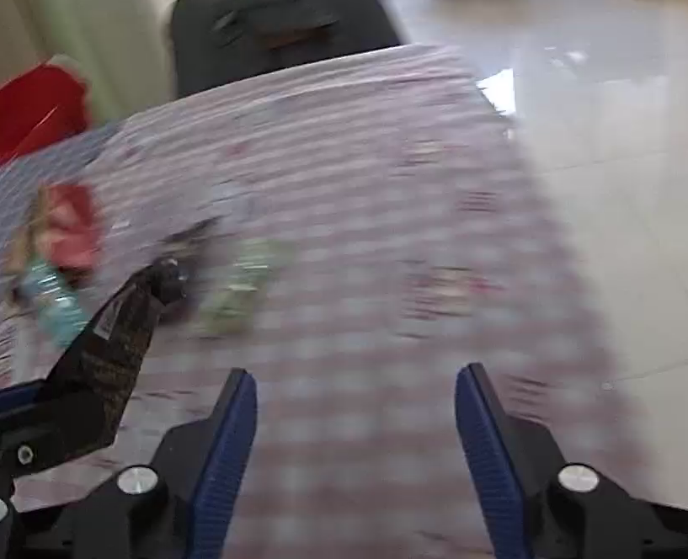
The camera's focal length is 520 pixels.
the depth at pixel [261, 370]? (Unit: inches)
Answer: 10.1 inches
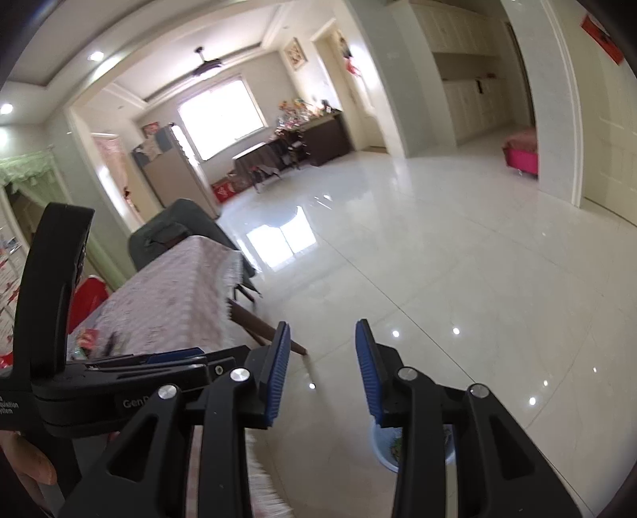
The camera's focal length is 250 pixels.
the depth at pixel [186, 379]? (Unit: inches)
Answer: 3.5 inches
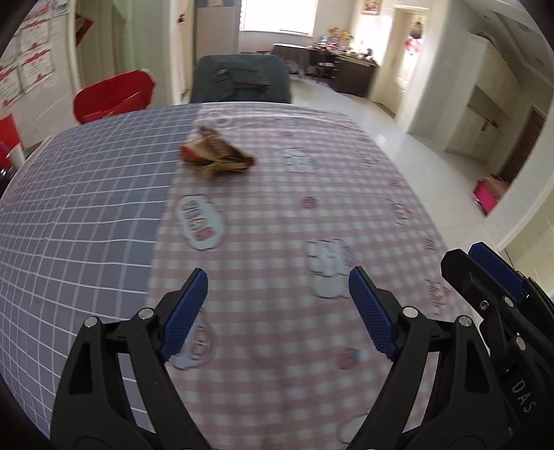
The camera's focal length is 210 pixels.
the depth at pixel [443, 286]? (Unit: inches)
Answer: 9.0 inches
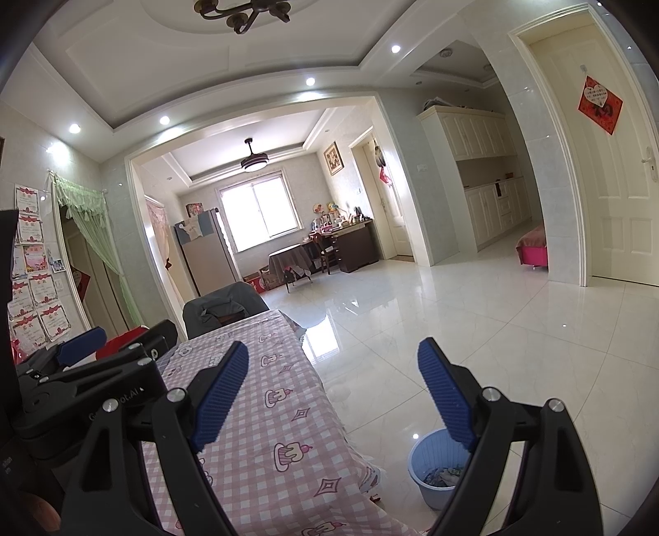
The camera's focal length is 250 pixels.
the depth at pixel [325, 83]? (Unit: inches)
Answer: 93.9 inches
